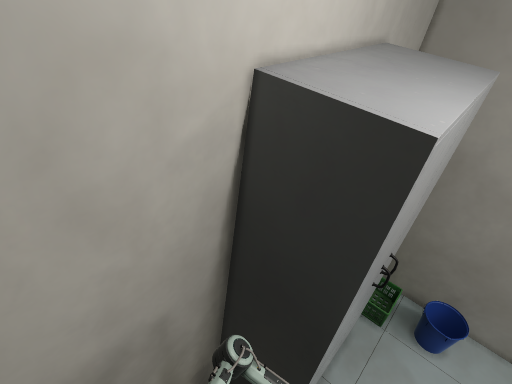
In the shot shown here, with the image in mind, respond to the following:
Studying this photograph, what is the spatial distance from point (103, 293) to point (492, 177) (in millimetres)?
2081

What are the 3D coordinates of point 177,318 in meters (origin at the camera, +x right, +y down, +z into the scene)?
(-0.274, 0.442, 1.099)

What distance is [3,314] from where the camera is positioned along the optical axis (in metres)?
0.573

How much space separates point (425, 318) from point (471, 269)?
1.486ft

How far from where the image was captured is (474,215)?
1979mm

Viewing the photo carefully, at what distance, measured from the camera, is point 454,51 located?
1.722 m

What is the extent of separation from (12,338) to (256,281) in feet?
2.353

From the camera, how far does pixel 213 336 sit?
145.5cm

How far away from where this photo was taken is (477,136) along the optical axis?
5.926 feet

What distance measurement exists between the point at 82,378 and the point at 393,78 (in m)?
1.183

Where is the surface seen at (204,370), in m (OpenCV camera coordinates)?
(-0.259, 0.899, 1.585)

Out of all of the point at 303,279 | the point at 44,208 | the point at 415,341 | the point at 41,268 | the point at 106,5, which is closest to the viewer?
the point at 106,5

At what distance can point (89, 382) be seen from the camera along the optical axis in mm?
877

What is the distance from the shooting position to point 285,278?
1031 mm

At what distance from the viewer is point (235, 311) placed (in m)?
1.340

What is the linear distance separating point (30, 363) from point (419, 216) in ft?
7.381

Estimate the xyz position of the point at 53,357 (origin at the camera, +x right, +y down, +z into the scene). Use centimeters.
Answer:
(-46.5, 38.0, 72.3)

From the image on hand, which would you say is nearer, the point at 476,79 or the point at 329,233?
the point at 329,233

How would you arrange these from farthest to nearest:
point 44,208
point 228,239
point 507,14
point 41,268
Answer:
point 507,14 → point 228,239 → point 41,268 → point 44,208

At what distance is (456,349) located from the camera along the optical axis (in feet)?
7.306

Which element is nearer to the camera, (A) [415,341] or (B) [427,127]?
(B) [427,127]

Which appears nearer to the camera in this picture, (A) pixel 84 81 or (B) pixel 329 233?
(A) pixel 84 81

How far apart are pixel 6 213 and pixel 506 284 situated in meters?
2.572
